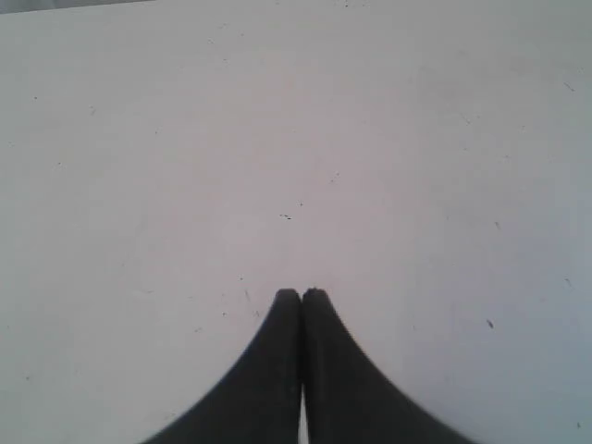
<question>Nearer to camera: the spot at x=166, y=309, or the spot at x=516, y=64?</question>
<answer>the spot at x=166, y=309</answer>
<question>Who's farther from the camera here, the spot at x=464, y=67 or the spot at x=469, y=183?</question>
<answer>the spot at x=464, y=67</answer>
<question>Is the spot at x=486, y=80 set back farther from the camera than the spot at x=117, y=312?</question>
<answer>yes</answer>
